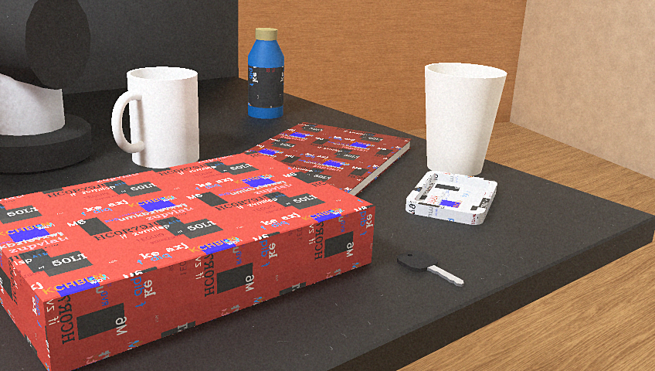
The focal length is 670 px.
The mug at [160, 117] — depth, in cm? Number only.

69.5

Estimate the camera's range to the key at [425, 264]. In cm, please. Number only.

52.0

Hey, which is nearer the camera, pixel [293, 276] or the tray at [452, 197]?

pixel [293, 276]

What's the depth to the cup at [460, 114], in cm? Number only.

69.9

